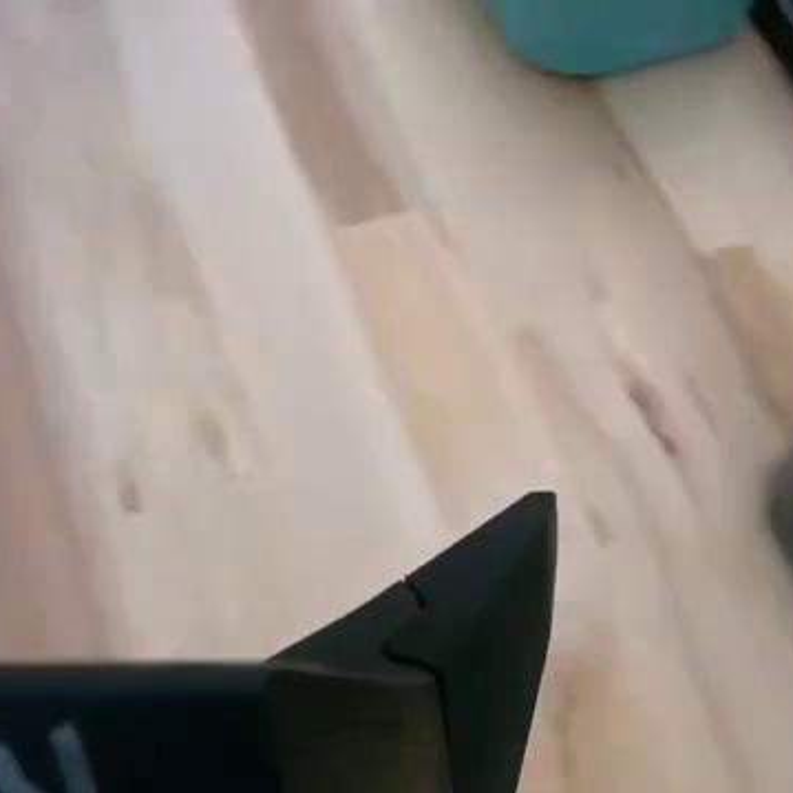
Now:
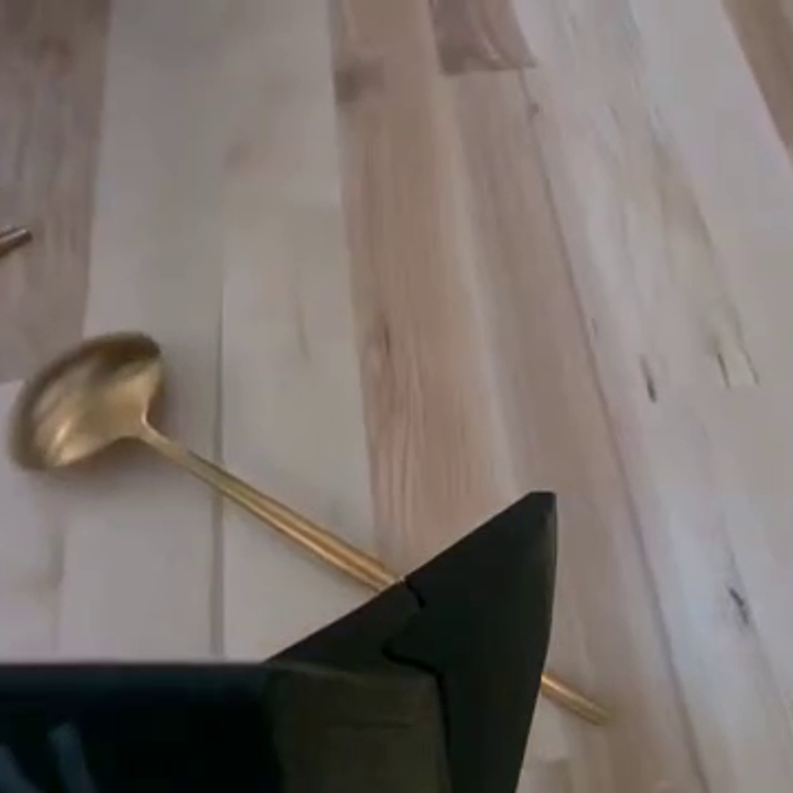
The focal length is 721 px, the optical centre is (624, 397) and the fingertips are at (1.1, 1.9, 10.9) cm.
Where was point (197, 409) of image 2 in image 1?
out of view
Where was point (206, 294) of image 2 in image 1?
out of view
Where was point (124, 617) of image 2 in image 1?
out of view
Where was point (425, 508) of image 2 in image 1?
out of view
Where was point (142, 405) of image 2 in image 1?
out of view
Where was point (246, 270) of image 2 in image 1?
out of view
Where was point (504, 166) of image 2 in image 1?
out of view
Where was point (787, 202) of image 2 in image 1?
[303, 245]
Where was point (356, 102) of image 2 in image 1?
out of view
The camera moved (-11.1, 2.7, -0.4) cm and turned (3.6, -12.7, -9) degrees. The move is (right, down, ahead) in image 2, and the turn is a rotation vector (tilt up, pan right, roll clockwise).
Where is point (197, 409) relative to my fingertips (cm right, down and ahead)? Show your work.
Same point in image 1: out of view, so can't triangulate
Depth: about 22.8 cm
Right of the camera: about -13.7 cm
Down from the camera: about 0.4 cm
Offset = (right, down, depth) - fingertips = (-13.7, 0.4, 22.8) - (1.1, 1.9, 10.9) = (-14.8, -1.5, 11.9) cm
If I closed now, would that point be between the fingertips? no
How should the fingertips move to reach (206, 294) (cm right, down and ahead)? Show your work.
Same point in image 1: out of view, so can't triangulate
Depth: about 24.6 cm
Right of the camera = (x - centre x) * depth / focal length = (206 - 624) * 24.6 / 721 = -14.3 cm
Down from the camera = (y - centre y) * depth / focal length = (294 - 397) * 24.6 / 721 = -3.5 cm
Offset = (right, down, depth) - fingertips = (-14.3, -3.5, 24.6) - (1.1, 1.9, 10.9) = (-15.4, -5.4, 13.7) cm
If I closed now, would that point be between the fingertips? no
